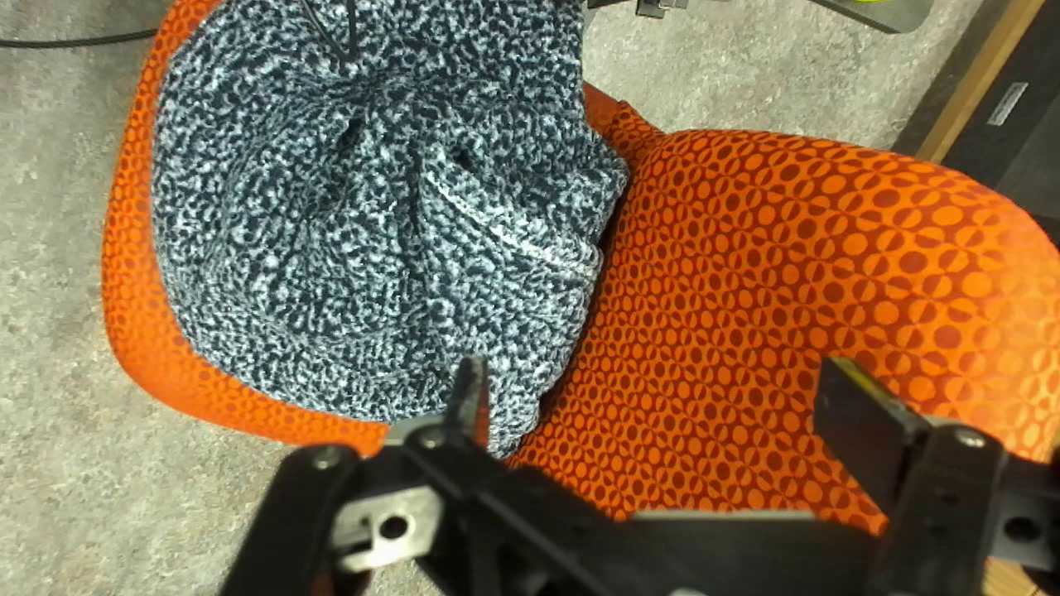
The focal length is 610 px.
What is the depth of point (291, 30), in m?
0.489
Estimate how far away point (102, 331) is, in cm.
112.1
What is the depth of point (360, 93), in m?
0.510
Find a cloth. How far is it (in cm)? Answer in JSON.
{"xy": [387, 183], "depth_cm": 46.3}
